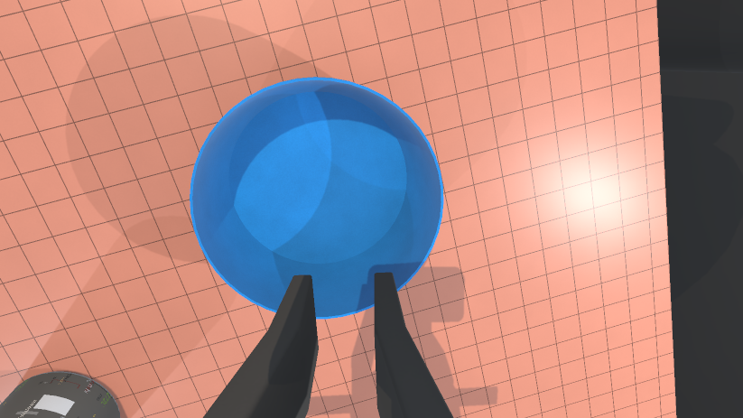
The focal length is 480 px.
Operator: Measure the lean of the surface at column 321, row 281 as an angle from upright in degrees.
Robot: 13°
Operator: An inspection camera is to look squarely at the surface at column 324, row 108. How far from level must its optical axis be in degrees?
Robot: 90°
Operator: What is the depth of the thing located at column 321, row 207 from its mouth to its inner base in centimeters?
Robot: 5.7 centimeters
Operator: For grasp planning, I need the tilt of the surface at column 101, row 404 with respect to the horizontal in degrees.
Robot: 90°
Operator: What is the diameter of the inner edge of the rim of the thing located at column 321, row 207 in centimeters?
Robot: 13.2 centimeters
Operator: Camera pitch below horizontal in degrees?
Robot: 72°
